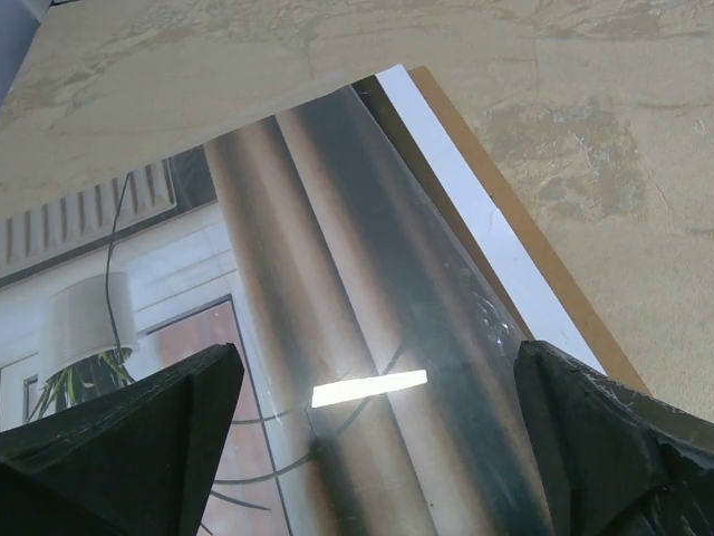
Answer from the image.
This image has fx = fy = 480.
[INFO] pixel [344, 279] z-depth: 22 centimetres
[INFO] pixel [157, 393] depth: 10 centimetres
[INFO] pixel [302, 132] distance from viewpoint: 28 centimetres
[INFO] greater camera distance (pixel [176, 200], pixel [186, 42]): pixel [186, 42]
[INFO] depth at pixel [297, 247]: 23 centimetres
